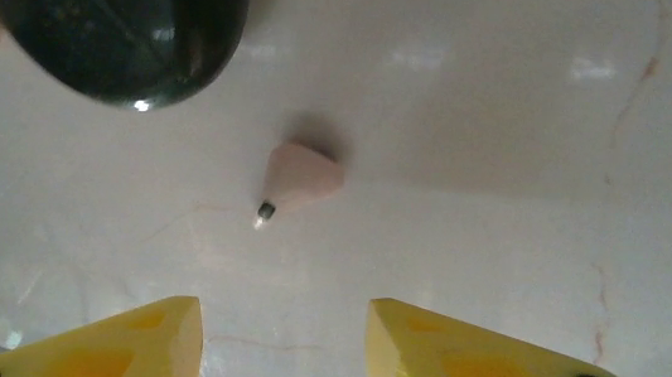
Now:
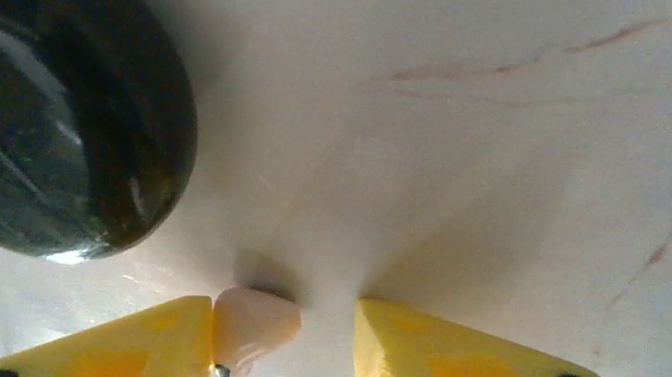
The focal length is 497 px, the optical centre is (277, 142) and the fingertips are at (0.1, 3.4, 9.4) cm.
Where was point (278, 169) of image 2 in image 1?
[317, 27]
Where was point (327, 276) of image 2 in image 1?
[361, 131]
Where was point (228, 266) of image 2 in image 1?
[279, 123]
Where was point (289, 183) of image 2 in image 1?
[326, 37]
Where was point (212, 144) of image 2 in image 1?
[262, 8]
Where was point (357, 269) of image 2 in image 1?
[387, 123]
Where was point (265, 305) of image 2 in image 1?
[309, 162]
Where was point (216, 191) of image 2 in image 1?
[267, 52]
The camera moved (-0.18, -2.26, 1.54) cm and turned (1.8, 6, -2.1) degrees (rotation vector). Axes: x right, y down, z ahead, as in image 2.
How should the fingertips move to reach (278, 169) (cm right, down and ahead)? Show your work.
Match in image 1: (317, 27)
Lens distortion: small
Corrected for the turn = (317, 27) rotated by (-1.8, -6, 2.1) degrees = (269, 44)
Parallax in y = 44 − 169 = -125 px
Pixels from centre = 44 − 142 = -98 px
Depth = (focal length × move down − pixels from centre × move ahead) / parallax = (497 × (-2.26) − (-98) × 1.54) / (-125) = (-1123.22 − (-150.92)) / (-125) = -972.3 / (-125) = 7.8 cm
Right of the camera = (x − centre x) × depth / focal length = (278 − 277) × 7.8 / 497 = 0.0 cm
Down from the camera = (y − centre y) × depth / focal length = (169 − 142) × 7.8 / 497 = 0.4 cm
From the fingertips = (right, down, depth) − fingertips = (0.0, 0.4, 7.8) − (0.1, 3.4, 9.4) = (-0.1, -3.0, -1.6) cm
If I closed now, would that point be between the fingertips? no
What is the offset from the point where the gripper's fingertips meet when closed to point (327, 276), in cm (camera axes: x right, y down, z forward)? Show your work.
Match in image 1: (361, 131)
Lens distortion: small
Corrected for the turn = (361, 131) rotated by (-1.8, -6, 2.1) degrees = (308, 149)
Parallax in y = 149 − 276 = -127 px
Pixels from centre = 149 − 142 = 7 px
Depth = (focal length × move down − pixels from centre × move ahead) / parallax = (497 × (-2.26) − 7 × 1.54) / (-127) = (-1123.22 − 10.78) / (-127) = -1134 / (-127) = 8.9 cm
Right of the camera = (x − centre x) × depth / focal length = (327 − 277) × 8.9 / 497 = 0.9 cm
Down from the camera = (y − centre y) × depth / focal length = (276 − 142) × 8.9 / 497 = 2.4 cm
From the fingertips = (right, down, depth) − fingertips = (0.9, 2.4, 8.9) − (0.1, 3.4, 9.4) = (0.8, -1.0, -0.5) cm
If I closed now, would that point be between the fingertips? maybe
